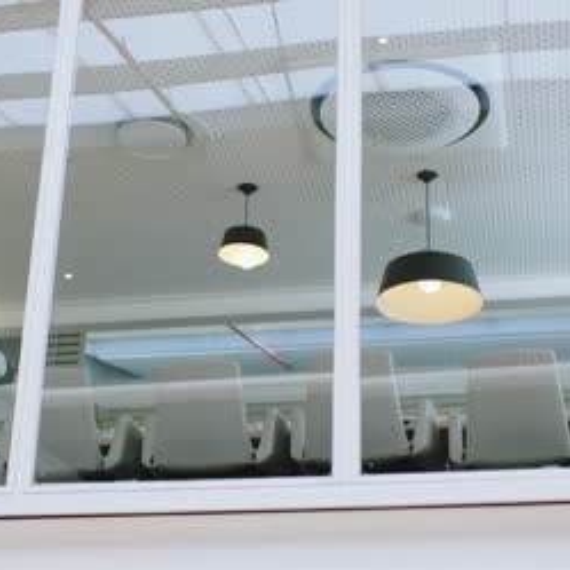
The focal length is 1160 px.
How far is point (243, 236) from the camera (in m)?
4.875
